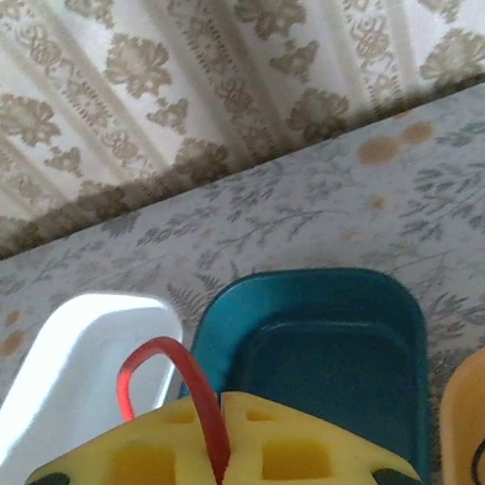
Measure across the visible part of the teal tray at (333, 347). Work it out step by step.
True size ≈ 16.4 cm
Opposite edges: (217, 297), (428, 389)
Size in the image = sqrt((428 - 217)^2 + (389 - 297)^2) = 230 px
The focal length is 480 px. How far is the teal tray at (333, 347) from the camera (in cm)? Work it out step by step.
Distance from the camera = focal length * true size / size in the image = 480 * 16.4 / 230 = 34.2 cm
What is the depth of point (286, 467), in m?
0.072
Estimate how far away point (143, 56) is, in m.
0.462
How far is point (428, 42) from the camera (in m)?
0.453
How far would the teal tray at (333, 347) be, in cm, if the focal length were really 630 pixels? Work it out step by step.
Distance from the camera = focal length * true size / size in the image = 630 * 16.4 / 230 = 44.9 cm
